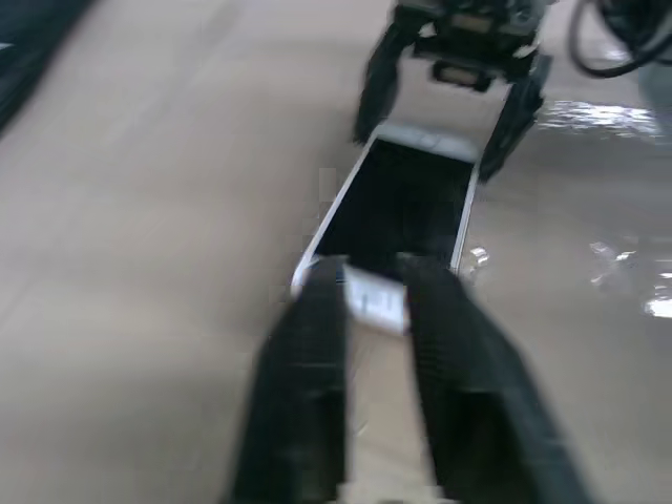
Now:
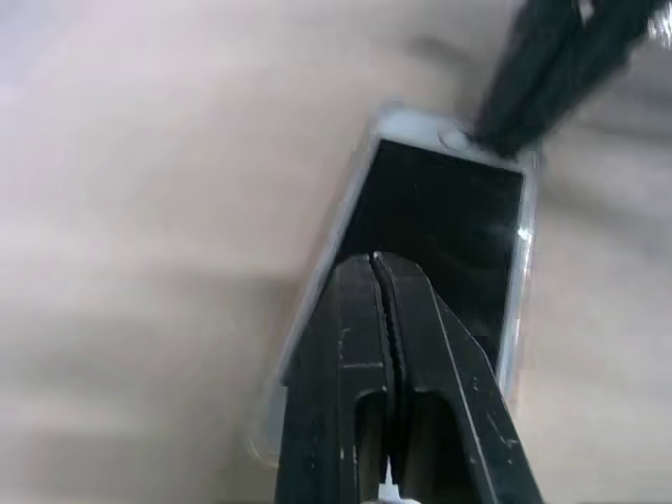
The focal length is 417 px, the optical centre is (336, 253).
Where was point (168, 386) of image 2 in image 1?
[288, 275]
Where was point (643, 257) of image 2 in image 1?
[505, 225]
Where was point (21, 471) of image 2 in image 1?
[231, 304]
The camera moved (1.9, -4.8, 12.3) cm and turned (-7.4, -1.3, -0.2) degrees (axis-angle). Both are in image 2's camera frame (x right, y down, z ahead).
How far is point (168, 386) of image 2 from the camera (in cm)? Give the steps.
In image 1: (288, 275)
Lens distortion: small
Without the rotation = (288, 275) rotated by (7.4, 1.3, 0.2) degrees = (298, 221)
Disparity in y = 221 - 386 = -165 px
Pixels from centre = 221 - 253 = -32 px
Depth = (focal length · move down - pixels from centre · move ahead) / disparity = (417 · (-4.8) - (-32) · 12.3) / (-165) = (-2001.6 - (-393.6)) / (-165) = -1608 / (-165) = 9.7 cm
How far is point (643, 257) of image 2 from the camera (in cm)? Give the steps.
In image 1: (505, 225)
Lens distortion: small
Without the rotation = (505, 225) rotated by (7.4, 1.3, 0.2) degrees = (519, 170)
Disparity in x = 519 - 643 = -124 px
Pixels from centre = 519 - 336 = 183 px
Depth = (focal length · move right - pixels from centre · move ahead) / disparity = (417 · 1.9 - 183 · 12.3) / (-124) = (792.3 - 2250.9) / (-124) = -1458.6 / (-124) = 11.8 cm
